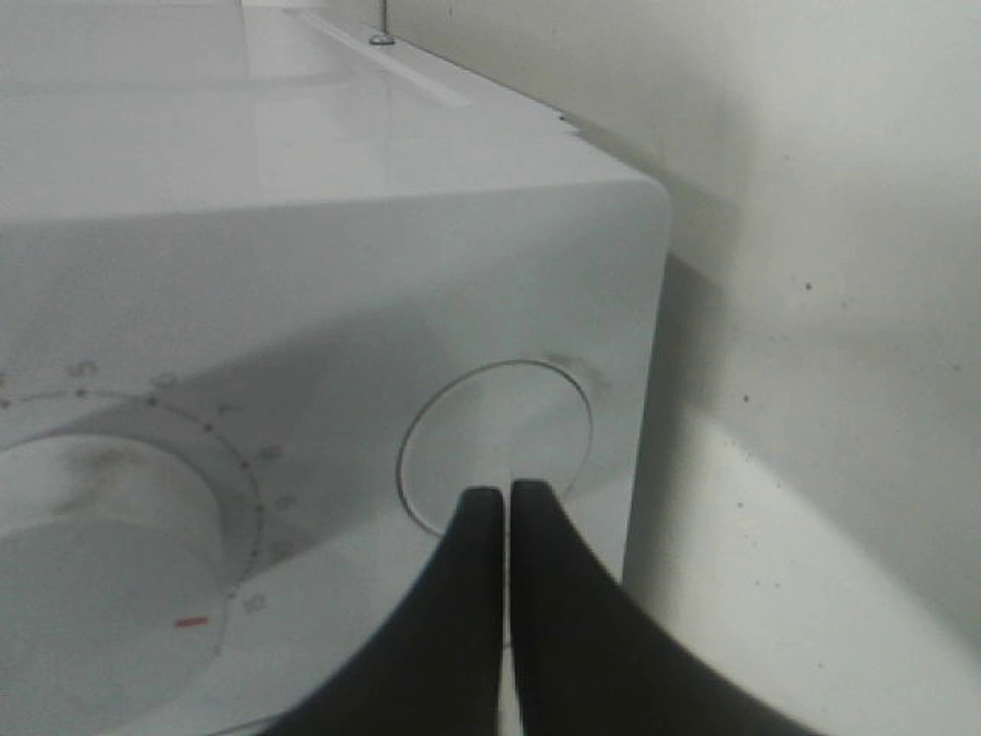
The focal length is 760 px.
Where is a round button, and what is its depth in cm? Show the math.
Position in the image: (509, 422)
Endpoints: (399, 471), (588, 407)
Apparent span = sqrt((588 - 399)**2 + (471 - 407)**2) = 200 px
Actual span ~ 3.3 cm
Depth = focal length * actual span / apparent span = 760 * 3.3 / 200 = 12.5 cm
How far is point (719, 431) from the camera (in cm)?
14.7
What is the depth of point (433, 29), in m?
0.273
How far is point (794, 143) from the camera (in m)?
0.122
